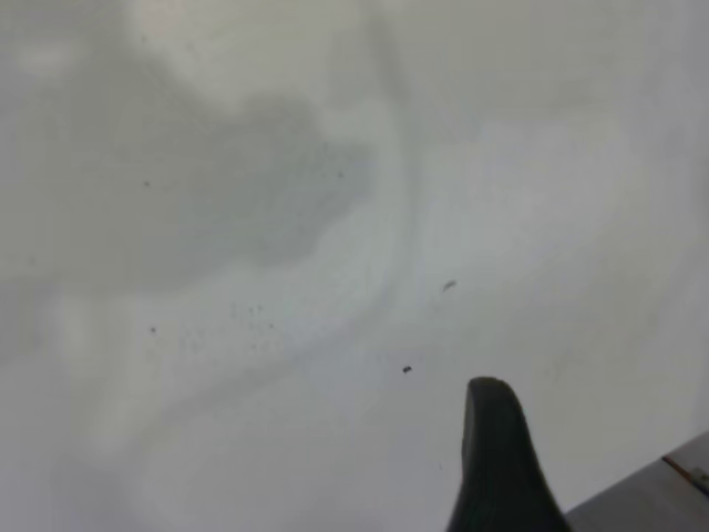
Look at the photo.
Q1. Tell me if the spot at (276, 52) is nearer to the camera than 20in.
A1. Yes.

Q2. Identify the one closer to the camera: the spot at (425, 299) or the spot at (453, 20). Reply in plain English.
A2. That would be the spot at (453, 20).

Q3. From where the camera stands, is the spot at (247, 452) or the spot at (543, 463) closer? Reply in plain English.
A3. It looks like the spot at (247, 452) is nearer.

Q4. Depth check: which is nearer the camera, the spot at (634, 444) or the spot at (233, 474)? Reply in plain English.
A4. The spot at (233, 474) is closer to the camera.

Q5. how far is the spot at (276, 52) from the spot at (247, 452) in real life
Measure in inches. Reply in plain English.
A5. About 6.1in, straight-line.

